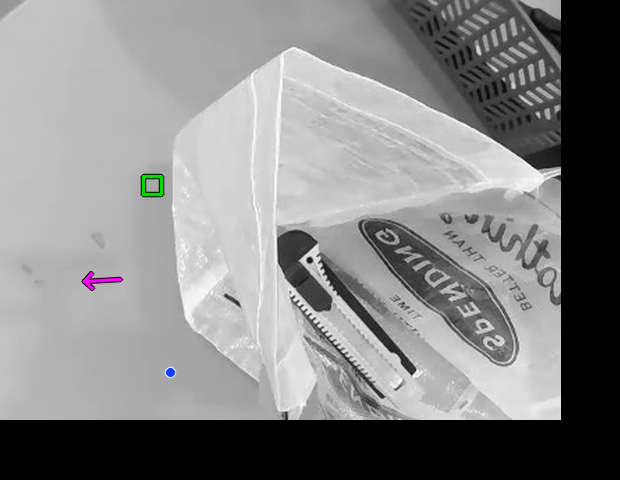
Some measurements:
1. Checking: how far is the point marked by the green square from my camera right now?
~359 mm
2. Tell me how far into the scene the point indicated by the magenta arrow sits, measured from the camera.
~346 mm
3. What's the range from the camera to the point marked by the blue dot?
~355 mm
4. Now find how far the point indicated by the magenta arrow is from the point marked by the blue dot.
~92 mm
